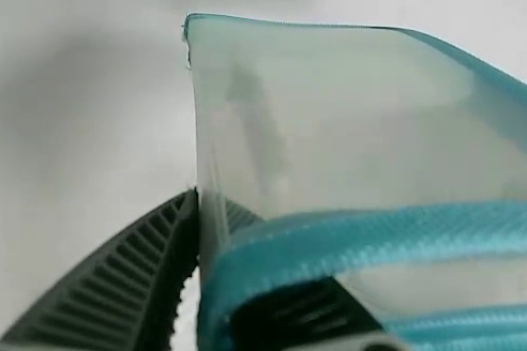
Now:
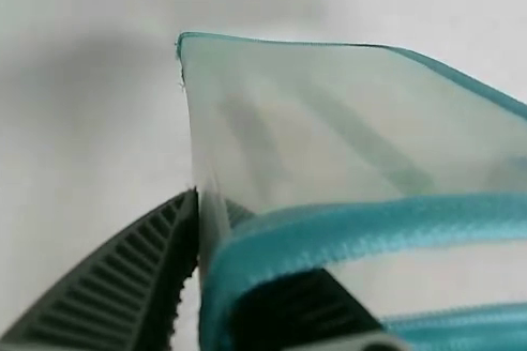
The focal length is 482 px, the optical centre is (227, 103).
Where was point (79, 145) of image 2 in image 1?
[48, 167]
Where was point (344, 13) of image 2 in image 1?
[299, 14]
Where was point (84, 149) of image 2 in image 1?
[52, 171]
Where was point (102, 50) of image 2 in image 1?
[63, 72]
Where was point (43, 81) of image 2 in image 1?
[6, 108]
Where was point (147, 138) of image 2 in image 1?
[115, 155]
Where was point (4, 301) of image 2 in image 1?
out of view
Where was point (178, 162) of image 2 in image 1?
[148, 175]
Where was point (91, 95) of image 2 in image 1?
[56, 118]
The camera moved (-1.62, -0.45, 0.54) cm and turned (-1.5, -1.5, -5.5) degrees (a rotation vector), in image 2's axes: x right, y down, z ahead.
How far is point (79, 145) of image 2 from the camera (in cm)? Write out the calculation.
In image 1: (48, 167)
Lens distortion: small
Without the rotation = (48, 167) rotated by (1.5, 1.5, 5.5) degrees = (58, 137)
Shift in x = 58 - 79 = -21 px
Pixels from centre = 58 - 227 = -169 px
Depth = (focal length * move right - pixels from centre * move ahead) / shift = (482 * (-1.62) - (-169) * 0.54) / (-21) = (-780.84 - (-91.26)) / (-21) = -689.58 / (-21) = 32.8 cm
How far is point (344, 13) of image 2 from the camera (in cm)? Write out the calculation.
In image 1: (299, 14)
Lens distortion: small
Without the rotation = (299, 14) rotated by (1.5, 1.5, 5.5) degrees = (321, 8)
Shift in x = 321 - 344 = -23 px
Pixels from centre = 321 - 227 = 94 px
Depth = (focal length * move right - pixels from centre * move ahead) / shift = (482 * (-1.62) - 94 * 0.54) / (-23) = (-780.84 - 50.76) / (-23) = -831.6 / (-23) = 36.2 cm
